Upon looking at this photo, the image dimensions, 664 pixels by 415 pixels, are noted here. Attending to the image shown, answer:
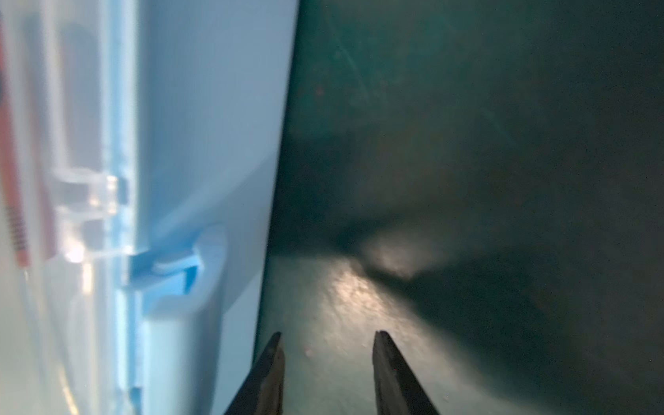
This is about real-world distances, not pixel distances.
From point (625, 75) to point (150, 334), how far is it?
13.7 cm

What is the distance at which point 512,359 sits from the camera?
0.097 meters

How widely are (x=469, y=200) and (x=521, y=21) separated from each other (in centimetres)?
5.3

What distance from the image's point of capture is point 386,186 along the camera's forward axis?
108 mm

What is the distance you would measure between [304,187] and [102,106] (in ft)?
0.262

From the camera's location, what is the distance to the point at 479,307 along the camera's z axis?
0.100 meters

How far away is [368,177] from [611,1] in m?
0.081

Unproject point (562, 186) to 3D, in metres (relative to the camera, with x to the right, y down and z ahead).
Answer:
(0.070, -0.006, 0.084)

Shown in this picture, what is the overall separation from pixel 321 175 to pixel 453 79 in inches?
2.41

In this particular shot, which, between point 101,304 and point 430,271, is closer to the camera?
point 101,304

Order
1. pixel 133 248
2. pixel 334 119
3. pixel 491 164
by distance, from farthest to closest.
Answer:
pixel 334 119, pixel 491 164, pixel 133 248

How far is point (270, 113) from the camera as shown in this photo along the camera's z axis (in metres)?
0.110

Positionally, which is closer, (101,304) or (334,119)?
(101,304)

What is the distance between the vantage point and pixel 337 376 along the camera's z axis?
0.434 ft

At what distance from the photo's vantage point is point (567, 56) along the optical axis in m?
0.080

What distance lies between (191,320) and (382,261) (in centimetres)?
7.5

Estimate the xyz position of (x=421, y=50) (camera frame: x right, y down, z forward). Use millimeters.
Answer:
(32, -53, 96)

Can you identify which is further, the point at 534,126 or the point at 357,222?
the point at 357,222

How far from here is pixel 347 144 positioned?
0.372 feet

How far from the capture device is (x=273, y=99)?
11.0 cm

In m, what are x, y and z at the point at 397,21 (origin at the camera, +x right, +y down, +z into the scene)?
(0.024, -0.064, 0.098)

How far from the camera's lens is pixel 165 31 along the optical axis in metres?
0.059

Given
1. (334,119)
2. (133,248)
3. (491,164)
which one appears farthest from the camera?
(334,119)
